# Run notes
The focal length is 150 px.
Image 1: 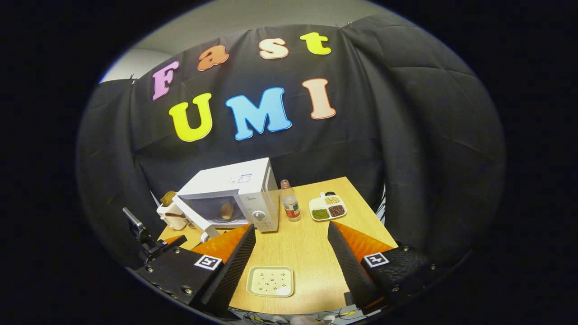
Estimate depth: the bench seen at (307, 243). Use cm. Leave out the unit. 44.9
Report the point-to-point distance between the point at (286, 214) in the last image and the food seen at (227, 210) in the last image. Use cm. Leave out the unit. 29.0
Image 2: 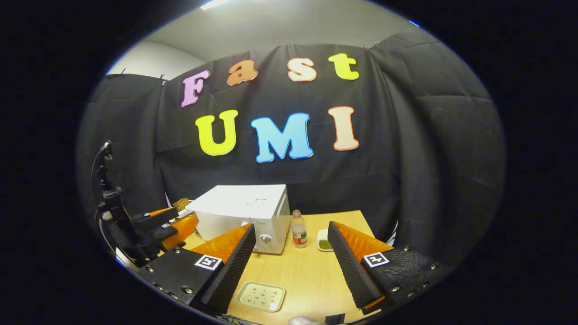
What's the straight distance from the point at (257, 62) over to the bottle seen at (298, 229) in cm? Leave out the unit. 112.4
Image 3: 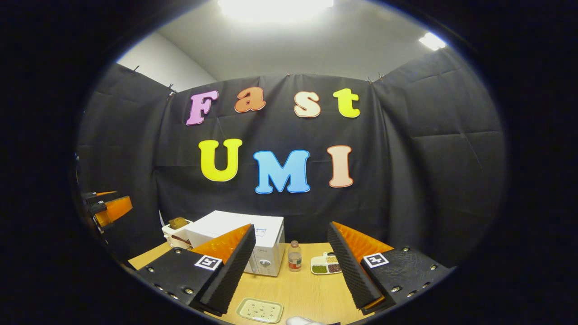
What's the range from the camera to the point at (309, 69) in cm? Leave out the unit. 164.7
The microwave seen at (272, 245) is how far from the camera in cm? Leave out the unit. 42.6
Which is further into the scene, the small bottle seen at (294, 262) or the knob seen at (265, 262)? small bottle
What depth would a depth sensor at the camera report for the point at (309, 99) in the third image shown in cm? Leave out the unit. 90.9
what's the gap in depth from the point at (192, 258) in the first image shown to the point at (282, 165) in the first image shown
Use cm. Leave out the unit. 84.6
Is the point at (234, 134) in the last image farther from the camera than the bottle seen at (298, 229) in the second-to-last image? yes
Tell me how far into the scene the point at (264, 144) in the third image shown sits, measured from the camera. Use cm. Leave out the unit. 89.7
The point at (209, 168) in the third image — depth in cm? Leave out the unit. 86.8
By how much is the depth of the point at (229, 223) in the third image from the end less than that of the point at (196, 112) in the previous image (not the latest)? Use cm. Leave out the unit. 26.3
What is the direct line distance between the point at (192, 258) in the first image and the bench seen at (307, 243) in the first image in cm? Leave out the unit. 48.3
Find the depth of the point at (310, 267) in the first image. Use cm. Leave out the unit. 34.5
